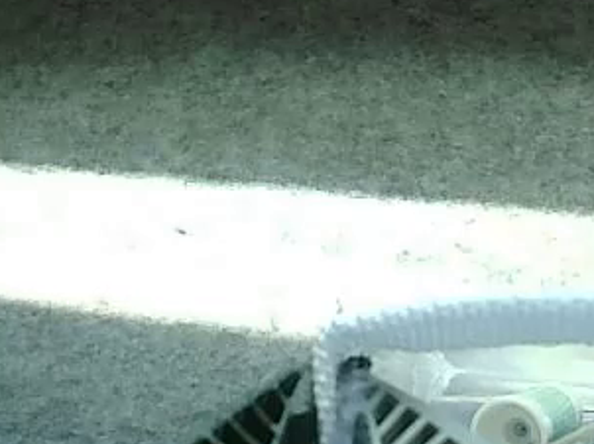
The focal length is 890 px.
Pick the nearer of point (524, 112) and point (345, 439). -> Point (345, 439)
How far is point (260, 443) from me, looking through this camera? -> 117 mm
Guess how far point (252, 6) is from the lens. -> 321 mm
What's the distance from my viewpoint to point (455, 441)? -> 111 mm
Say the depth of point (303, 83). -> 307 mm
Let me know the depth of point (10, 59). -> 316 mm
